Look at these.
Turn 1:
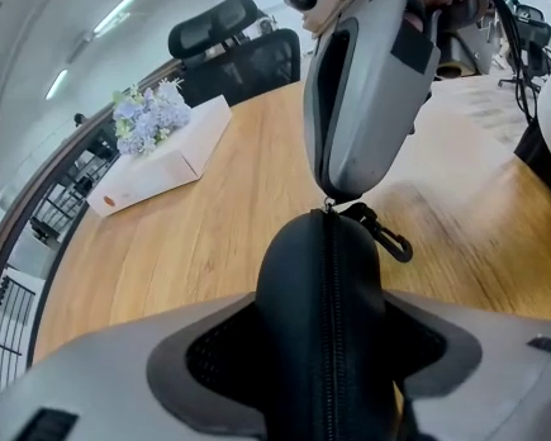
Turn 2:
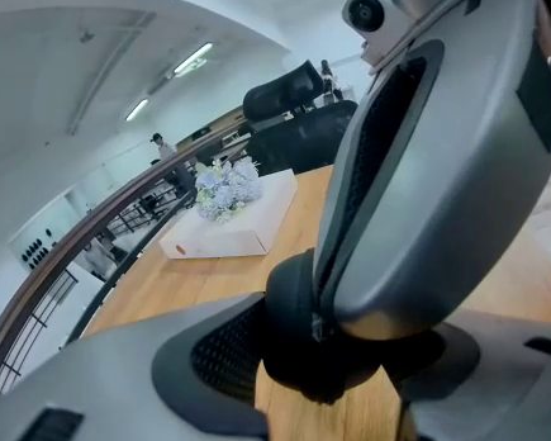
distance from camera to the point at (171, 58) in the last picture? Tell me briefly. I'd estimate 341.1cm.
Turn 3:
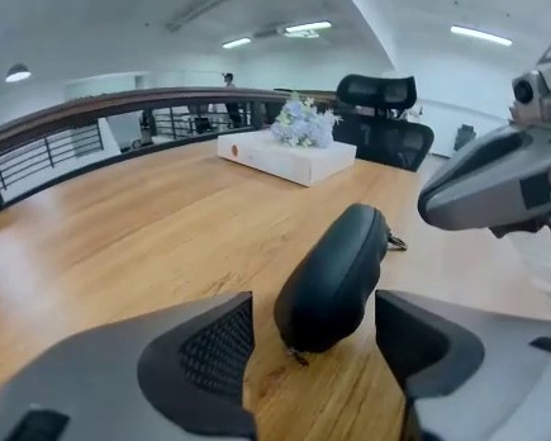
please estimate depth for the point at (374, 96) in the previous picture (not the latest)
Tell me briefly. Looks like 7.5cm.
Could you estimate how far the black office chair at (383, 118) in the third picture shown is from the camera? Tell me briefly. 65.4cm from the camera.
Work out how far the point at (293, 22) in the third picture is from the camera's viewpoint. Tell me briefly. I'd estimate 325.6cm.
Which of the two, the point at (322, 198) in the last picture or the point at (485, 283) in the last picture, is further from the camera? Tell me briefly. The farther one is the point at (322, 198) in the last picture.
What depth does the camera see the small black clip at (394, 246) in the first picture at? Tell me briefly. Depth: 12.5cm.
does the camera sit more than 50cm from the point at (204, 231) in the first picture nope
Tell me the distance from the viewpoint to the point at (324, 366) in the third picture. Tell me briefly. It's roughly 12.2cm from the lens.
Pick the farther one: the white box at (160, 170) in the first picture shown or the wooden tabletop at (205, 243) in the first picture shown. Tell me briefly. The white box is further away.
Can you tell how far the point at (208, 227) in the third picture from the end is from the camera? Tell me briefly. Around 22.8cm.
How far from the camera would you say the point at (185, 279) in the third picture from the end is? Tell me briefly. Around 19.7cm.
